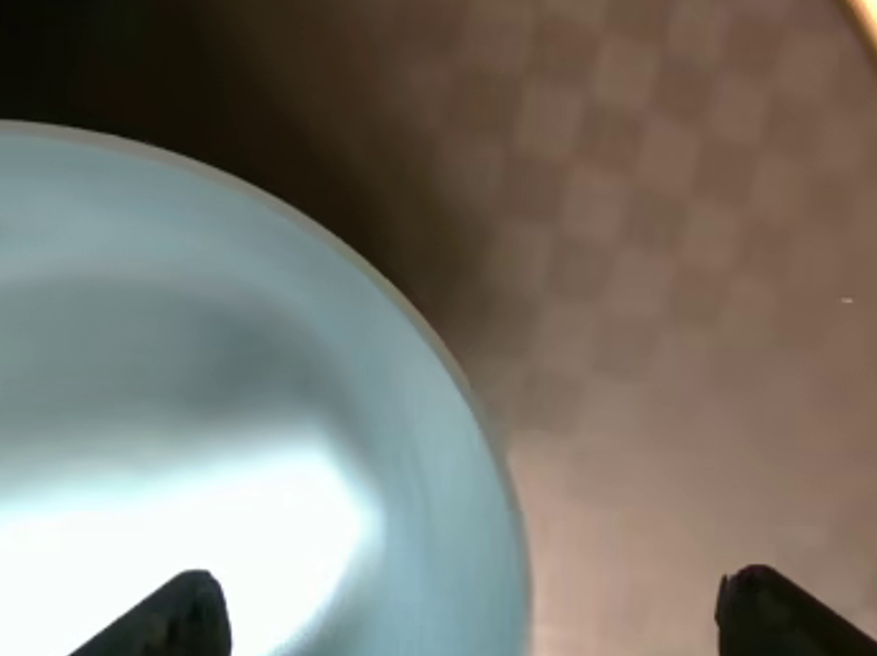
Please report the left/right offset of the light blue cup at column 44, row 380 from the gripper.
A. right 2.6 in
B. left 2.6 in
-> B
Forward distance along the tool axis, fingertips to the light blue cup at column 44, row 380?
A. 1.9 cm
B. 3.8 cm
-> B
